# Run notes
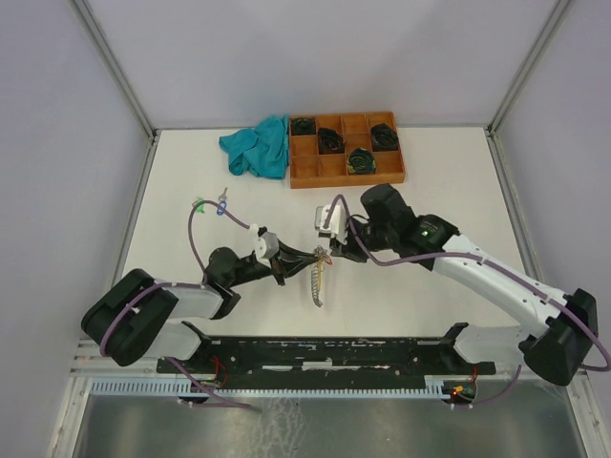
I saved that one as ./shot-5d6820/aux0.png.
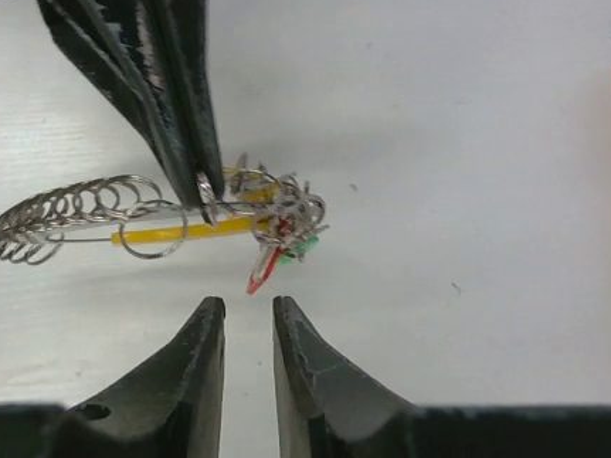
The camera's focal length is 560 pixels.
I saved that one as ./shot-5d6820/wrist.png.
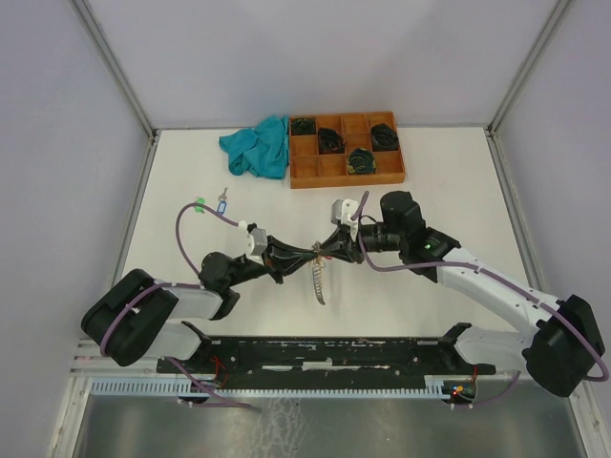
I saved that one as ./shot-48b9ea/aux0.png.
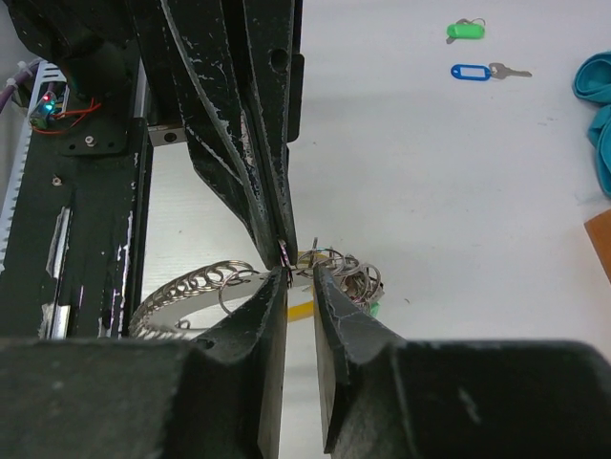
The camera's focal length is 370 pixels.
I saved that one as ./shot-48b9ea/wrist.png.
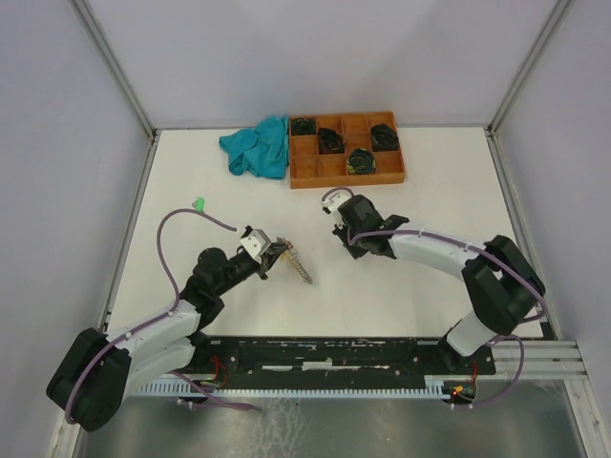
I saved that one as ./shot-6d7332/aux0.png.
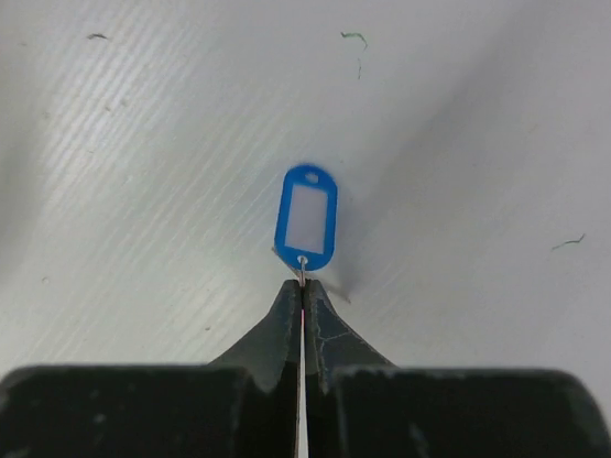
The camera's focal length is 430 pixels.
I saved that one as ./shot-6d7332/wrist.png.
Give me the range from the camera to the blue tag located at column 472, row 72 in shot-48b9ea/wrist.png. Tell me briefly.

The blue tag located at column 472, row 72 in shot-48b9ea/wrist.png sits about 45.4 centimetres away.

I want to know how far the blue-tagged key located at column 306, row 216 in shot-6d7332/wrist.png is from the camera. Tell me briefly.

Maybe 16.2 centimetres.

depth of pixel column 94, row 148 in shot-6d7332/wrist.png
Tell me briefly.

That's 16.7 centimetres.

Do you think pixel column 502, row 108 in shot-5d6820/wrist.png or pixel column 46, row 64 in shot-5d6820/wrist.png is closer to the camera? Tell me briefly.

pixel column 46, row 64 in shot-5d6820/wrist.png

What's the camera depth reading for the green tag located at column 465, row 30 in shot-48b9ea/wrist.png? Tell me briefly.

Depth: 47.7 centimetres.

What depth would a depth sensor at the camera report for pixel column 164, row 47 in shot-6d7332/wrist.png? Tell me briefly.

Roughly 16.0 centimetres.

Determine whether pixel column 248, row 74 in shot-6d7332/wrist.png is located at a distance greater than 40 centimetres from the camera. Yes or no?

No.

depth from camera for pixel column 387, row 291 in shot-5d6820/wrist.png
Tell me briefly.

Maybe 35.7 centimetres.

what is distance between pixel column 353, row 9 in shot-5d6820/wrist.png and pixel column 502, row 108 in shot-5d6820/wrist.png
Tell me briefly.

It comes to 12.0 centimetres.

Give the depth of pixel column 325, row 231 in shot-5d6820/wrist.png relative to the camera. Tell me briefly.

35.0 centimetres from the camera.

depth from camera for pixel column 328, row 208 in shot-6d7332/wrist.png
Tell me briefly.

The depth is 16.9 centimetres.

